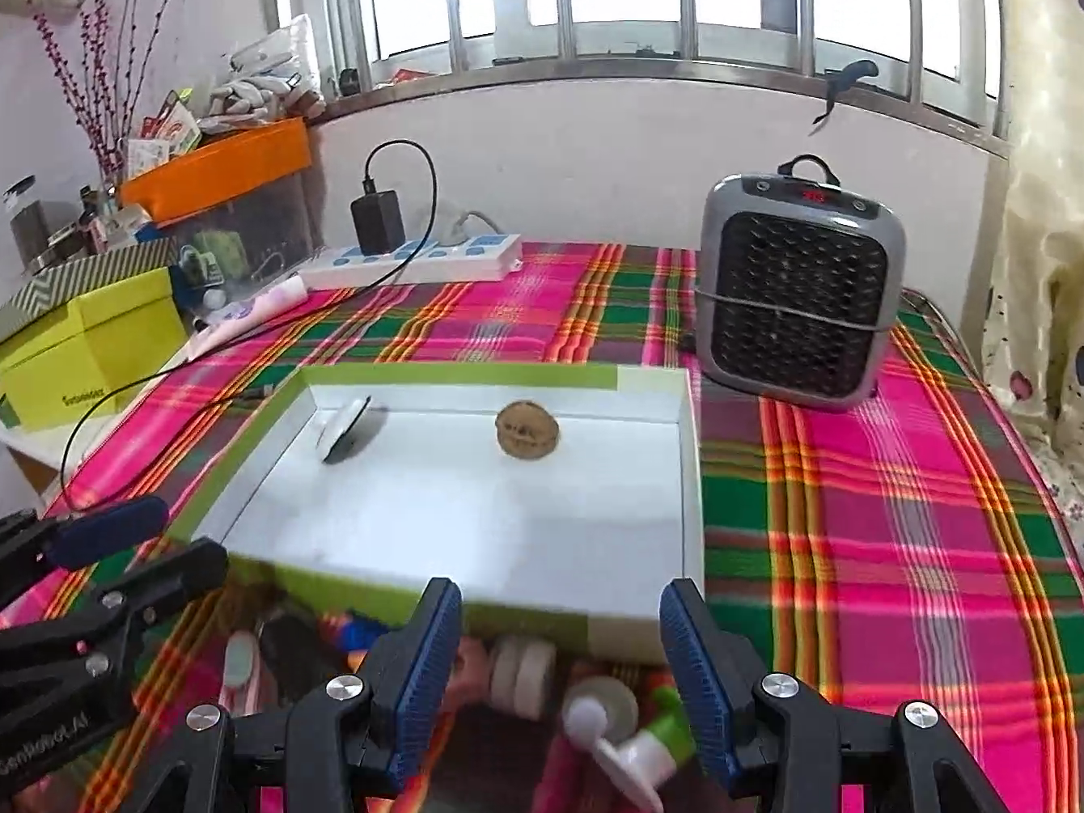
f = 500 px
Operator: On a mirror-reversed display of this view, which side of the walnut would the panda toy at pixel column 345, row 429 show up on, right or left? Answer in JSON.
Robot: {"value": "right"}
Operator: First claim: the grey fan heater is closer to the camera than the white-and-green toy at pixel column 641, row 748. Second claim: the white-and-green toy at pixel column 641, row 748 is closer to the camera than the grey fan heater. Which should be accepted, the second claim or the first claim? Answer in JSON.
Robot: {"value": "the second claim"}
Operator: Sliding a ruler held flat across the picture from its bottom edge upward, which of the walnut or the white-and-green toy at pixel column 641, row 748 does the ruler reach first? Answer in JSON.
Robot: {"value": "the white-and-green toy"}
Operator: In a camera coordinate system whose z axis points into the scene, would the white-and-green toy at pixel column 641, row 748 sit at a higher z than the grey fan heater? Answer in JSON.
Robot: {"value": "no"}
Operator: Of two statements, 'the grey fan heater is left of the centre' and 'the grey fan heater is right of the centre', which is true, the second or the first? Answer in JSON.
Robot: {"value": "the second"}
Operator: Does dragging the grey fan heater rightward take it away from the middle of the image? Answer in JSON.
Robot: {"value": "yes"}
